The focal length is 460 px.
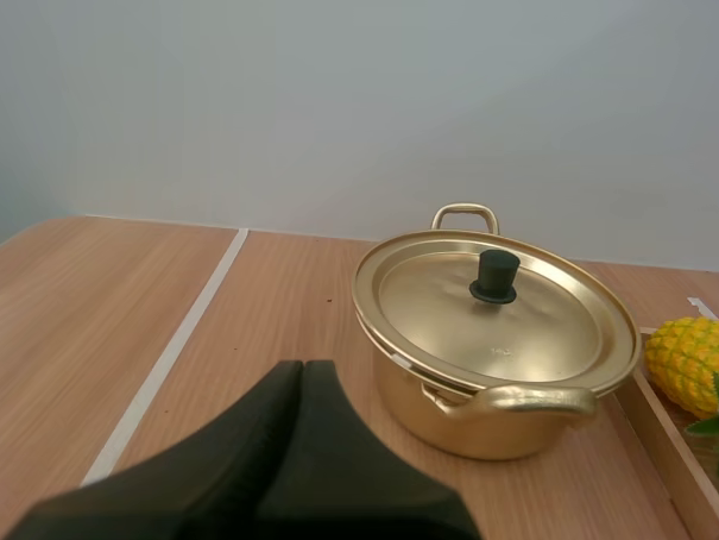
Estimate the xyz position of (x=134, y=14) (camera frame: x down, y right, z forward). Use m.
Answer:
(-0.222, -0.195, 0.400)

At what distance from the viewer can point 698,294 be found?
44.5 centimetres

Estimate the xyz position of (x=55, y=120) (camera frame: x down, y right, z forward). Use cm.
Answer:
(-14.8, -30.1, 45.4)

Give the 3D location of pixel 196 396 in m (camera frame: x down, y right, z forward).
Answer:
(0.081, -0.104, 0.295)

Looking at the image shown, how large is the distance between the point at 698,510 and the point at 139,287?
410mm

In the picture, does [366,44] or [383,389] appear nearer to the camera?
[383,389]

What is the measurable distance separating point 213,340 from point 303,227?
0.617 ft

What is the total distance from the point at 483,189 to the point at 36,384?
39.9 centimetres

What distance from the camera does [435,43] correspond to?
0.393 meters

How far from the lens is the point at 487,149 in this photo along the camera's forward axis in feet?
1.435

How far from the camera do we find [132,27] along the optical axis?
40.5 centimetres

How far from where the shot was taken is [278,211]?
0.487 meters

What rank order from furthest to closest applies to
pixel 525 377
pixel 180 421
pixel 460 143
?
pixel 460 143, pixel 180 421, pixel 525 377

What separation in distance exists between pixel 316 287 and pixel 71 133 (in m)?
0.295

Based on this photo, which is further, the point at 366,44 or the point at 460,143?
the point at 460,143

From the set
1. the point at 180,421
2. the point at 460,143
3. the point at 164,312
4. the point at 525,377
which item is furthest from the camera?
the point at 460,143

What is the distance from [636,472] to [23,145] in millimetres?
599

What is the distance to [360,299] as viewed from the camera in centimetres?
27.5

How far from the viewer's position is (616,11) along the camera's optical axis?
14.61 inches

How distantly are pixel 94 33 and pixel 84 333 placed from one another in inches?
10.61

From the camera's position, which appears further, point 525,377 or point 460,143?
point 460,143

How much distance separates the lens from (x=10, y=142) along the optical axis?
1.541 ft

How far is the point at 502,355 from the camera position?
242 millimetres
